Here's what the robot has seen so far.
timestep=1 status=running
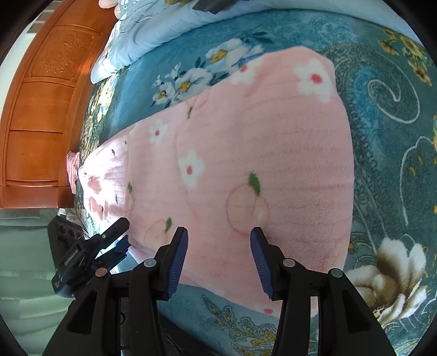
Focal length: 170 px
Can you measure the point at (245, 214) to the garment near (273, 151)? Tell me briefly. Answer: I get 2.1 inches.
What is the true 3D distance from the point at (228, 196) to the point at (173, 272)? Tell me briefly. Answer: It comes to 3.2 inches.
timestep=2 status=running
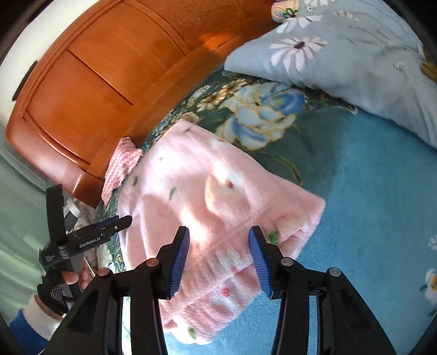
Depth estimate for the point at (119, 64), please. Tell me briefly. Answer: That's 14.1 inches.
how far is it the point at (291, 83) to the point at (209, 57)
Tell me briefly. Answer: Close to 16.7 inches.
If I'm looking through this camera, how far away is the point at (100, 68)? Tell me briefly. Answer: The depth is 13.0 inches.
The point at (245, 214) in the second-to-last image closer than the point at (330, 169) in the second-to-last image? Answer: Nope
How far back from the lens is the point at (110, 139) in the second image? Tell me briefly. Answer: About 19.1 inches from the camera.
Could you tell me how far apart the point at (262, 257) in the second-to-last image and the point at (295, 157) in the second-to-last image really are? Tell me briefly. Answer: 2.7 inches
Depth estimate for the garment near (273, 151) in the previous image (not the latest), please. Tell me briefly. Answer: I'd say 4.4 inches.
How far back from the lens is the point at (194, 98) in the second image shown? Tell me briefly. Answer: The point at (194, 98) in the second image shown sits about 18.7 inches away.
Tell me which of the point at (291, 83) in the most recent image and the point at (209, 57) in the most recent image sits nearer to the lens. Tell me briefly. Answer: The point at (291, 83) in the most recent image is nearer.
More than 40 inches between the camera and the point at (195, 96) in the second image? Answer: Nope
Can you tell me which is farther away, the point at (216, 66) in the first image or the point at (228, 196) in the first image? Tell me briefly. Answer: That's the point at (216, 66) in the first image.
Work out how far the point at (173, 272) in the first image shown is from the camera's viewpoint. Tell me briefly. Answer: Roughly 2.8 inches.
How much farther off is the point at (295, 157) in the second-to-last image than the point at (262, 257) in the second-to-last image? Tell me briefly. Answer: Close to 0.9 inches.
